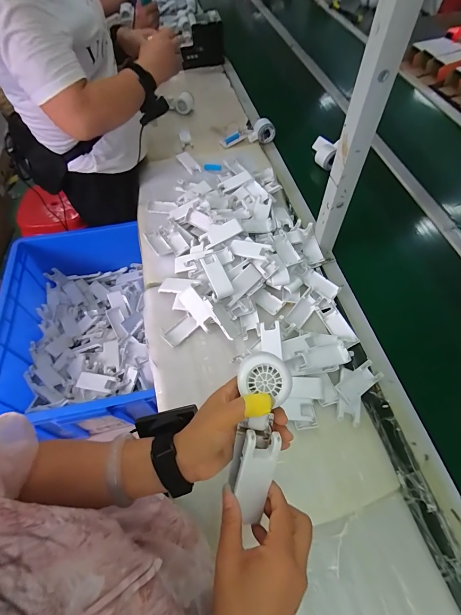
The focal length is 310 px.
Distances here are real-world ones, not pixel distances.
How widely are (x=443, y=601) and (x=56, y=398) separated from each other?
0.783 m

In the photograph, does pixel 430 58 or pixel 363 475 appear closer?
pixel 363 475

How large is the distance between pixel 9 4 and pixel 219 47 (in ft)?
3.455

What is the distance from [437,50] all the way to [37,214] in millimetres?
1742

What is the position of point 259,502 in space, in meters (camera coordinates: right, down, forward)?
(0.031, 0.208, 0.328)

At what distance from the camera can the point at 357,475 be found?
0.490 meters

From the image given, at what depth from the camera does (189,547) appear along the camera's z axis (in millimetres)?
359

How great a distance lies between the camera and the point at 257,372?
32.6 cm

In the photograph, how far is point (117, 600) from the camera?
0.689ft

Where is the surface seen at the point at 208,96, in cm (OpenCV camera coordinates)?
(-8.3, -79.3, 115.4)

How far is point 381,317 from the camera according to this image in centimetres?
81.2

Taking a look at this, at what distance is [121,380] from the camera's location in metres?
0.729

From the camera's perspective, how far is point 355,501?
1.560 feet

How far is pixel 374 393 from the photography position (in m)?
0.565

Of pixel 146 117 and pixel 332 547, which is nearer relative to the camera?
pixel 332 547

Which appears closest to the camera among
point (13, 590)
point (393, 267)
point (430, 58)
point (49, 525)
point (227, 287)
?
point (13, 590)

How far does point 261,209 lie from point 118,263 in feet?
1.600

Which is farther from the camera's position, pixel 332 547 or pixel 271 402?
pixel 332 547

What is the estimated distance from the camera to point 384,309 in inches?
31.90

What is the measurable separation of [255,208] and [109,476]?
64.6 centimetres

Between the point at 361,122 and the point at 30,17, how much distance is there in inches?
22.23

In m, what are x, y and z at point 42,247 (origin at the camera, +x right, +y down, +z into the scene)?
(-0.534, -0.170, 0.874)

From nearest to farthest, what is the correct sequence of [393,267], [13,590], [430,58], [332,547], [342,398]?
[13,590] → [332,547] → [342,398] → [393,267] → [430,58]
